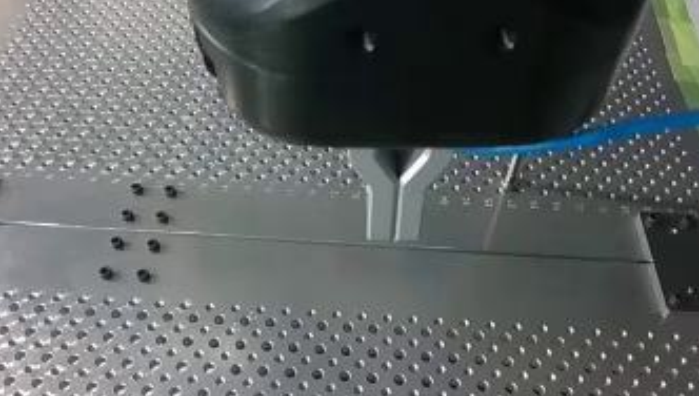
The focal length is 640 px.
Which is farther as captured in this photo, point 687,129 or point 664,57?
point 664,57

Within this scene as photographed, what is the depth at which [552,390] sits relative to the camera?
0.464 m

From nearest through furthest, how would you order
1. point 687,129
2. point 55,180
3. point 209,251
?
point 209,251 < point 55,180 < point 687,129

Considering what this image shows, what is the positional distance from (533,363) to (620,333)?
0.074 m

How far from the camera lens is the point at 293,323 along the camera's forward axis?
495 millimetres

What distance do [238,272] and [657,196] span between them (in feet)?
1.248

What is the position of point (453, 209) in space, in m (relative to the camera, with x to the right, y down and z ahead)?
(0.093, 0.010, 0.570)

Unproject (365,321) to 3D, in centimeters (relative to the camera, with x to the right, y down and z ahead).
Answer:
(1.2, 9.6, 49.6)

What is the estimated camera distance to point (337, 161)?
60.7cm

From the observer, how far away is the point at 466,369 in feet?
1.559

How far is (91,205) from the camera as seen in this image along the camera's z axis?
564mm

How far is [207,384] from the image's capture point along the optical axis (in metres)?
0.460

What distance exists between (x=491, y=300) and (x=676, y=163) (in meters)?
0.250

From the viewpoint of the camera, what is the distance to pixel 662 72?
699 millimetres

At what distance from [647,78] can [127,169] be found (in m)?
0.544

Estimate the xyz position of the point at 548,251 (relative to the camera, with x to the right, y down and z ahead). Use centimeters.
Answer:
(16.8, 4.5, 54.3)

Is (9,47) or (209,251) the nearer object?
(209,251)

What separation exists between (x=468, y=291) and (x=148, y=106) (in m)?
0.369

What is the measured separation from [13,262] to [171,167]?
15.4 centimetres

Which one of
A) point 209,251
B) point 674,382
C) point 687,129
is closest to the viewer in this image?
point 674,382

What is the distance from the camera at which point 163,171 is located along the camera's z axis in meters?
0.592

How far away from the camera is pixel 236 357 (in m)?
0.474

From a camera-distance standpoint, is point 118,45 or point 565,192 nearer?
point 565,192
